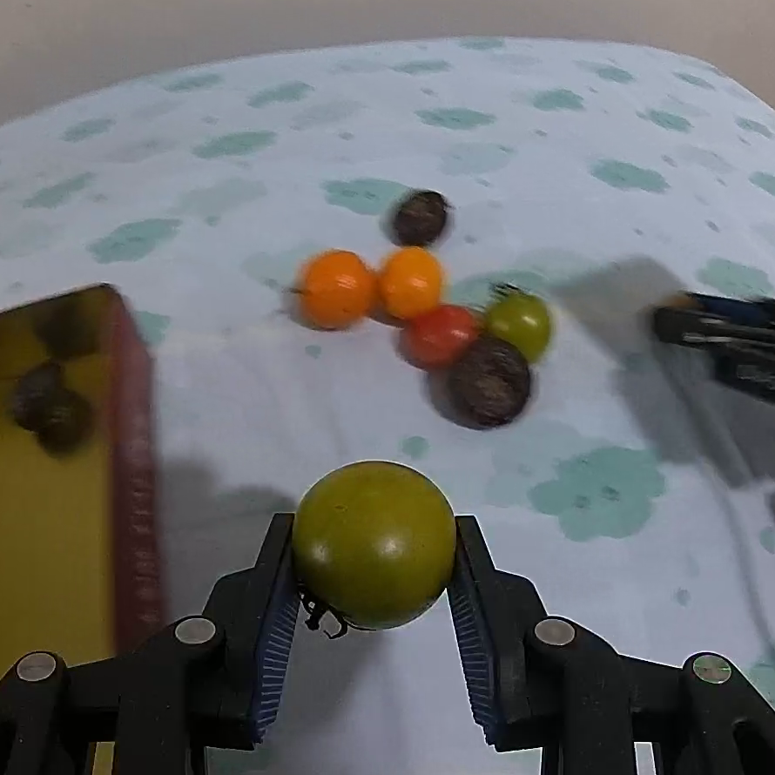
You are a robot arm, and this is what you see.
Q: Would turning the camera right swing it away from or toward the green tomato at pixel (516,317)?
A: toward
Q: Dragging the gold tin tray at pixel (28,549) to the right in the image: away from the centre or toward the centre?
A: toward the centre
